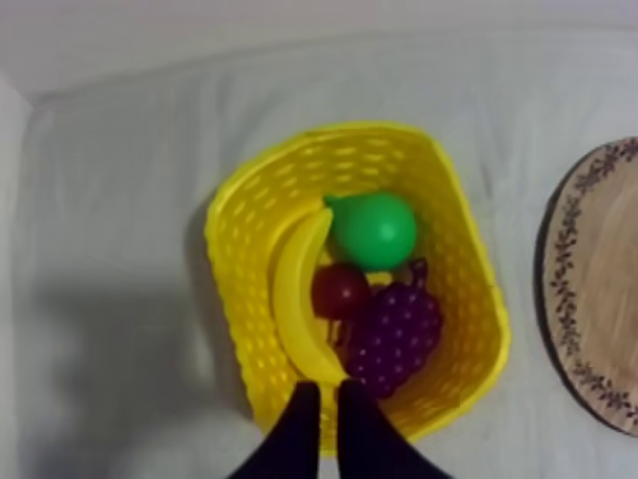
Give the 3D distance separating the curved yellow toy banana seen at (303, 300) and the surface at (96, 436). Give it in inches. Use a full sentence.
In the real scene, the curved yellow toy banana seen at (303, 300) and the surface at (96, 436) are separated by 10 in, point to point.
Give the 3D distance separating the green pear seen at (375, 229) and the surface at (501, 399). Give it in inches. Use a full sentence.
In the real scene, the green pear seen at (375, 229) and the surface at (501, 399) are separated by 8 in, point to point.
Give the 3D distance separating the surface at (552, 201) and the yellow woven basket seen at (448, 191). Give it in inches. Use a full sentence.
In the real scene, the surface at (552, 201) and the yellow woven basket seen at (448, 191) are separated by 6 in, point to point.
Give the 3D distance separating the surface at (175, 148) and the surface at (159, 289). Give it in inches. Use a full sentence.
In the real scene, the surface at (175, 148) and the surface at (159, 289) are separated by 6 in, point to point.
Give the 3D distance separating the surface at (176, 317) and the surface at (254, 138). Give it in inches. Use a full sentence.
In the real scene, the surface at (176, 317) and the surface at (254, 138) are separated by 7 in, point to point.
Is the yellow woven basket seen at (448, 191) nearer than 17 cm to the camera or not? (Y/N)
N
